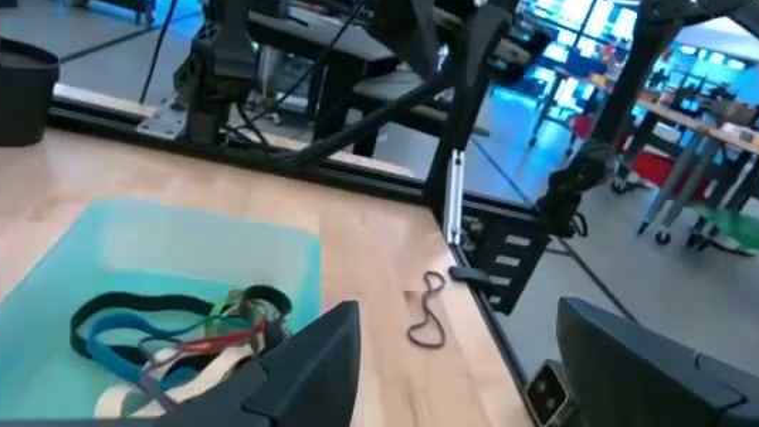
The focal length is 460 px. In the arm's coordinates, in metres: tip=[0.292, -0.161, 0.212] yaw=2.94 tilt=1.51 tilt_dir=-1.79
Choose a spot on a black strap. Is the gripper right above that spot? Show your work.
Black strap: at (112, 300)
Spot straight below the gripper: below the image
Gap right in the image ≈ -0.190 m
Gap up in the image ≈ 0.211 m
Image right, in the arm's axes = (cos(yaw), sin(yaw)) = (cos(2.94), sin(2.94)) = (-0.980, 0.200)
Image up, in the arm's axes = (-sin(yaw), cos(yaw)) = (-0.200, -0.980)
Move = gap right × image right + gap up × image up = -0.190 × (-0.980, 0.200) + 0.211 × (-0.200, -0.980) = (0.144, -0.245) m
Target = tip + move = (0.292, -0.161) + (0.144, -0.245) = (0.436, -0.406) m
Length of the move = √(0.144² + (-0.245)²) = 0.284 m
Lined up (within 0.02 m)? 0.284 ≥ 0.02, so no
